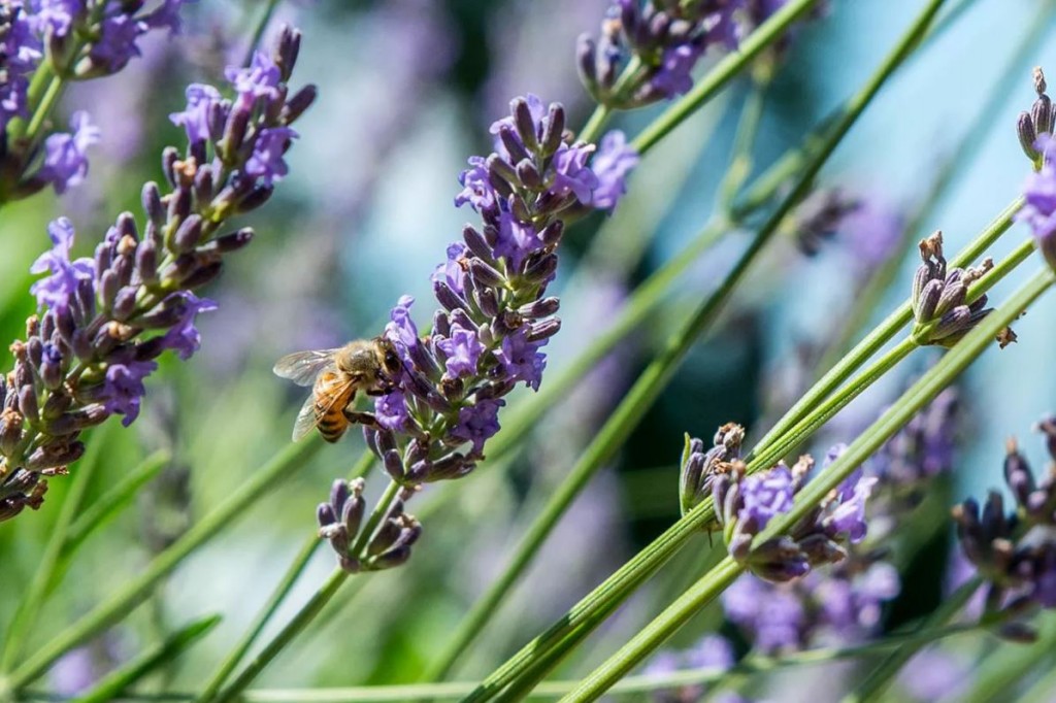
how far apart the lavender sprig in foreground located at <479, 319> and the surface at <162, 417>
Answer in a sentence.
The direct distance between the lavender sprig in foreground located at <479, 319> and the surface at <162, 417> works out to 0.089 m.
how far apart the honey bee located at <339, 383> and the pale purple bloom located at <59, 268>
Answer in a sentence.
The direct distance between the honey bee located at <339, 383> and the pale purple bloom located at <59, 268> works out to 0.052 m.
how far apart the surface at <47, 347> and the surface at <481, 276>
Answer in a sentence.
The direct distance between the surface at <47, 347> and the surface at <481, 276> works out to 0.044 m.
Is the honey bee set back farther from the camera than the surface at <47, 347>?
Yes
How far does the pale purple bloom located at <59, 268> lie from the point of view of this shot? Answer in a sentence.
In this image, the depth of the pale purple bloom located at <59, 268> is roughly 0.203 m.
